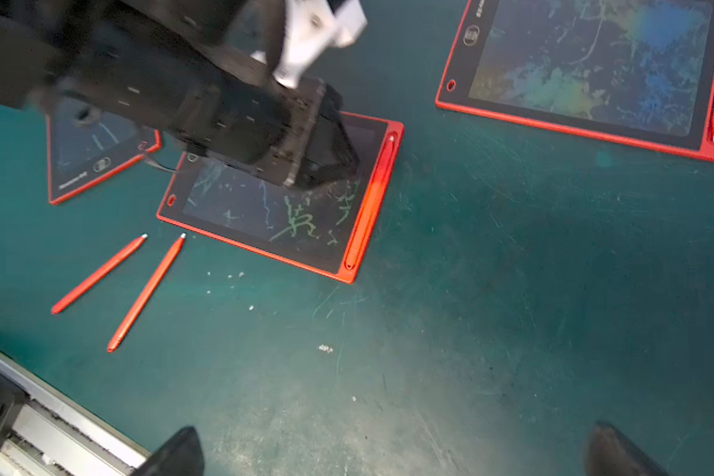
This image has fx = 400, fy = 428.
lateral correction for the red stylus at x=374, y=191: left
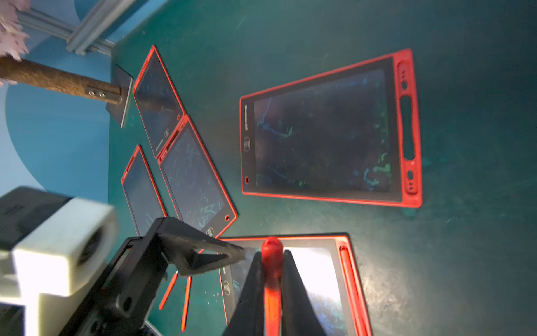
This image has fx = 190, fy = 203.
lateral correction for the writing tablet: right
